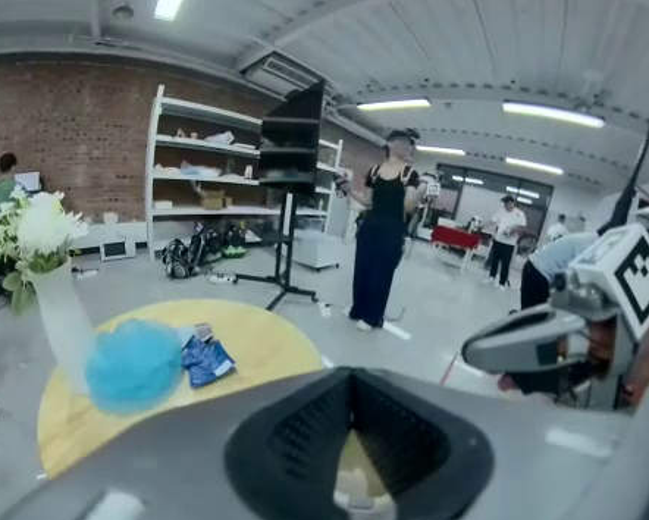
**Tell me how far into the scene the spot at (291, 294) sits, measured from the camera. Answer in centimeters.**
219.6cm

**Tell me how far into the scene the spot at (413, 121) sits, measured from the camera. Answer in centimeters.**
401.8cm

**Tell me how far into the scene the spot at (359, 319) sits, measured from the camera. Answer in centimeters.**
189.7cm

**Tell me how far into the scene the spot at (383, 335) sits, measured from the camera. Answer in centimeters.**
175.0cm

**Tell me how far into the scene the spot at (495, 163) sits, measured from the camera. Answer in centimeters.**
444.7cm

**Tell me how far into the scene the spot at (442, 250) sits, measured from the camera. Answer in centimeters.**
546.0cm

